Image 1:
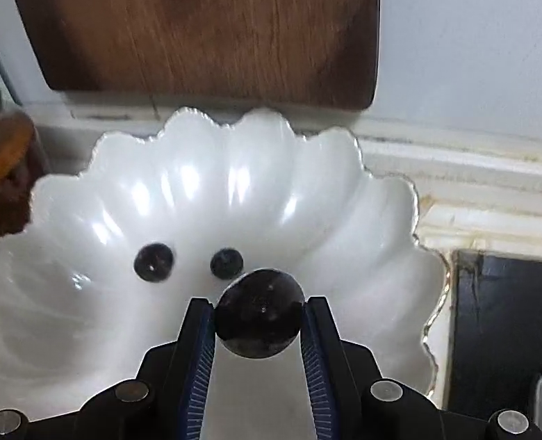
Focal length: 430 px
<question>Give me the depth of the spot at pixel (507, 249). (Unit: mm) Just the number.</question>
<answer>285</answer>
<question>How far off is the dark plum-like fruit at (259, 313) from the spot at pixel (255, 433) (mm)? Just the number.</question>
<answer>141</answer>
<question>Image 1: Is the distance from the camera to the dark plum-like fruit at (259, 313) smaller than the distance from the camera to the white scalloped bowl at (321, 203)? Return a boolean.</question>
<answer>true</answer>
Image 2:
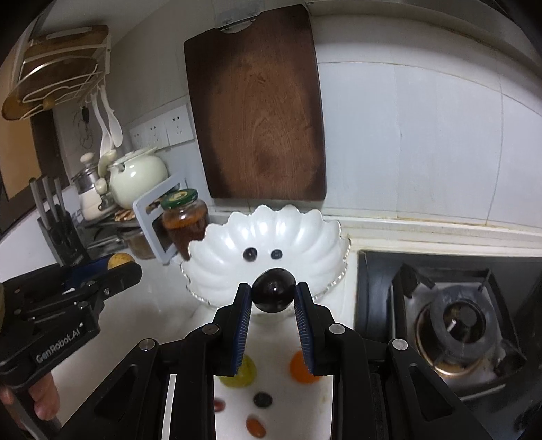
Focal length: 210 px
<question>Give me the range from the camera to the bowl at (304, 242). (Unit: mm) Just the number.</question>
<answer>427</answer>
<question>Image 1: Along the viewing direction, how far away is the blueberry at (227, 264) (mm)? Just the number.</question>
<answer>286</answer>
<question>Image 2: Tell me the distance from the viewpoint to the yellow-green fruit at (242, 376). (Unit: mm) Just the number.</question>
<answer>189</answer>
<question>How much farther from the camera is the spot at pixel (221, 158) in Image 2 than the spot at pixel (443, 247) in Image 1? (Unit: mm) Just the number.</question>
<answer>139</answer>
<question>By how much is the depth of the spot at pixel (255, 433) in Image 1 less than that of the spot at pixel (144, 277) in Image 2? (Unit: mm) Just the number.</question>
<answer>202</answer>
